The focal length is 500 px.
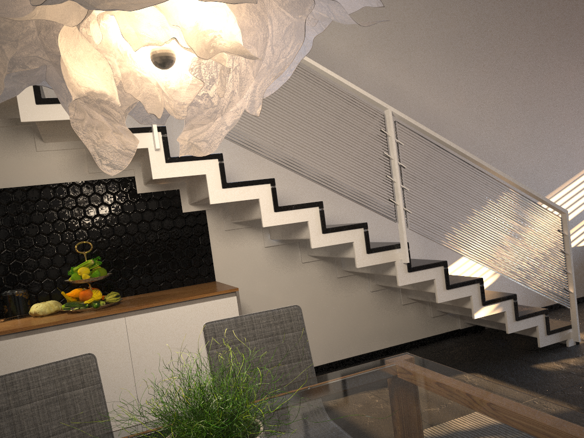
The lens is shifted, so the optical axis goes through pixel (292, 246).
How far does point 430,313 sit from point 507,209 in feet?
4.25

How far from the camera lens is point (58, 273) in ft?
11.0

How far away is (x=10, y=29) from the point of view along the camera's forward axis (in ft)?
3.29

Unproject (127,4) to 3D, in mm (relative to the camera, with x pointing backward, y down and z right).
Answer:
(-766, -368, -250)

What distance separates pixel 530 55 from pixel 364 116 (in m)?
2.80

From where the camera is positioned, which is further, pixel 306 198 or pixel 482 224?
pixel 306 198

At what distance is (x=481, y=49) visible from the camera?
15.4 feet

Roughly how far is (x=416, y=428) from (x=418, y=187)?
2244 mm

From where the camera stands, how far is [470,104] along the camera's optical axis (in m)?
4.67

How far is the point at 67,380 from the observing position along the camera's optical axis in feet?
5.61

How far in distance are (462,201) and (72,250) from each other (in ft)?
8.71

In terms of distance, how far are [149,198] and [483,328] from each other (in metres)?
3.24

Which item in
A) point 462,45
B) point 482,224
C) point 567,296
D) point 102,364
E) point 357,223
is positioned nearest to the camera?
point 102,364

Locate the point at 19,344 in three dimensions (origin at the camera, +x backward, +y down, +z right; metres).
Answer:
(-2.74, 0.53, -1.48)

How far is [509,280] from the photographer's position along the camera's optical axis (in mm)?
4867

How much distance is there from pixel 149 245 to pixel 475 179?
2.33 meters

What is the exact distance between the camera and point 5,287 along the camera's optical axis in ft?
10.6

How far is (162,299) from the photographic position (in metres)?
3.13

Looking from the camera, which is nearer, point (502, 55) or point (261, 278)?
point (261, 278)

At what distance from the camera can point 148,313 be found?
3.00m

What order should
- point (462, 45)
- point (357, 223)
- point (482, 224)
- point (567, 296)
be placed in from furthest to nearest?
point (462, 45)
point (567, 296)
point (482, 224)
point (357, 223)

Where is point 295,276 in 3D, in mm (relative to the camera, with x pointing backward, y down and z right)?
(-4020, 240, 30)

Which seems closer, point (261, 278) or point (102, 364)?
point (102, 364)
